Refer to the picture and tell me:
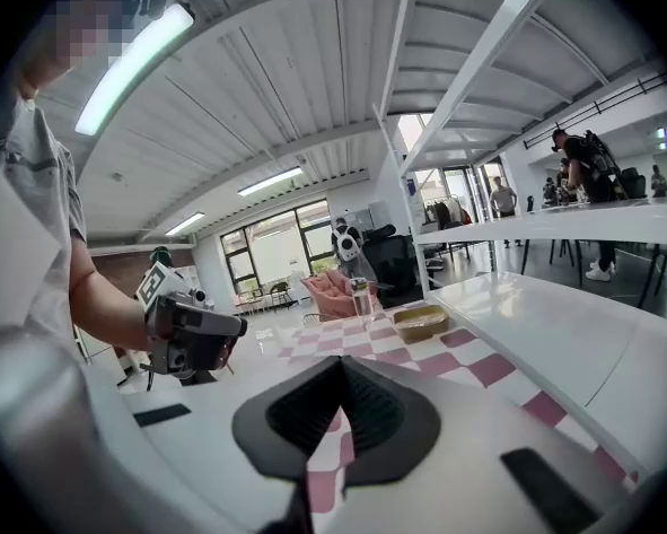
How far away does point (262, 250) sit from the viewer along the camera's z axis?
4.382 m

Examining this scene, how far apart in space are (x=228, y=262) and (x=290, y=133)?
148.35 inches

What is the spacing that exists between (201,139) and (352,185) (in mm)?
3285

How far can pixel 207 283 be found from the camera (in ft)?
14.536

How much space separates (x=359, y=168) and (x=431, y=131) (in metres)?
3.841

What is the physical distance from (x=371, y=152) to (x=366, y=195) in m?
1.084

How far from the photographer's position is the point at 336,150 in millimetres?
2874

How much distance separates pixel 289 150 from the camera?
2.284m

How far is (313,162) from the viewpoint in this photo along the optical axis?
308.7 cm

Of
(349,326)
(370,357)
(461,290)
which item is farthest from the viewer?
(461,290)

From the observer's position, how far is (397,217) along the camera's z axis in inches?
154.22

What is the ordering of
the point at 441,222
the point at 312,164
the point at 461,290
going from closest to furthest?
the point at 461,290
the point at 312,164
the point at 441,222

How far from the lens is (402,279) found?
1650 millimetres

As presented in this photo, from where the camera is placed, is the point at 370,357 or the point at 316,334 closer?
the point at 370,357

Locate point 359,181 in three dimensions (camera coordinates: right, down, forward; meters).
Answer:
(0.635, -2.144, 3.996)

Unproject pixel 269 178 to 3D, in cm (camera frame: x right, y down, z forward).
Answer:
(-105.4, -144.6, 255.7)

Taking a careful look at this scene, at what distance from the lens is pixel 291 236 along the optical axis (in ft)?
14.047

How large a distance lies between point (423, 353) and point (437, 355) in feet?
0.110

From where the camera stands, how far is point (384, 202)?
12.667 feet

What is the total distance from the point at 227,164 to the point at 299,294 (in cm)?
310.9

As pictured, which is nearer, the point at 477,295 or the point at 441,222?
the point at 477,295

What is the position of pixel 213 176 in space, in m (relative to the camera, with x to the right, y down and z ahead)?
(-2.076, -1.581, 2.457)

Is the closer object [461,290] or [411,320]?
[411,320]
